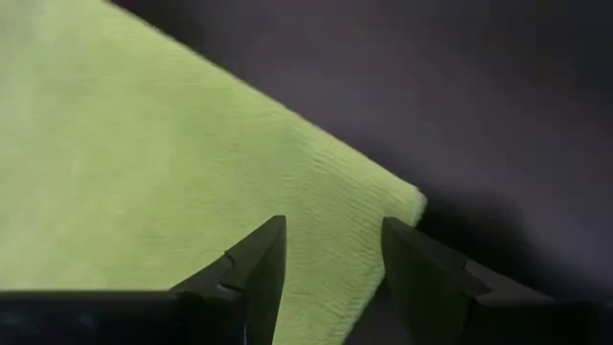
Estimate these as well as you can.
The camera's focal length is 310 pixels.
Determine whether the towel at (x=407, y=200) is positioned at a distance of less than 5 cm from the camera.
nope
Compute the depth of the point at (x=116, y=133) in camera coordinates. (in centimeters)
14.7 cm
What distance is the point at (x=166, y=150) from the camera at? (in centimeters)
14.2 cm
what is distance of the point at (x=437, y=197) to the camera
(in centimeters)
12.3 cm
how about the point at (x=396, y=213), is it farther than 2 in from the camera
yep
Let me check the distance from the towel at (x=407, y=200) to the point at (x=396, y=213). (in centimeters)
0.7 cm
